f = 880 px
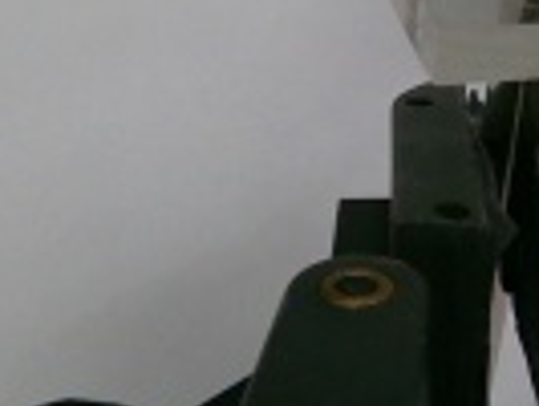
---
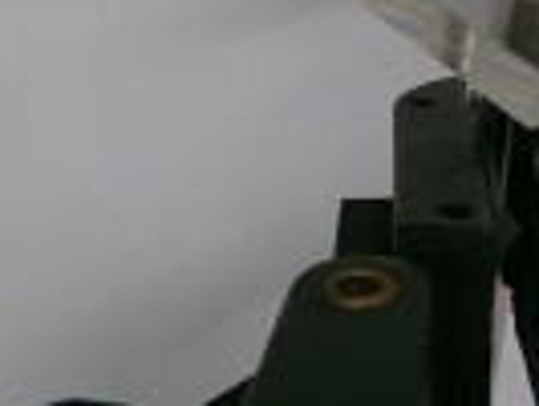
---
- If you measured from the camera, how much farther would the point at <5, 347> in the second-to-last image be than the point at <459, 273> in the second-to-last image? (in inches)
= 2.7
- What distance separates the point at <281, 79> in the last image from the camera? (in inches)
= 7.2
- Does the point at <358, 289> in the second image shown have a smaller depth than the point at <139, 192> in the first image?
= Yes.
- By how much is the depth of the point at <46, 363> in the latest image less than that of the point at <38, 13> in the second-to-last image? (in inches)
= 1.5
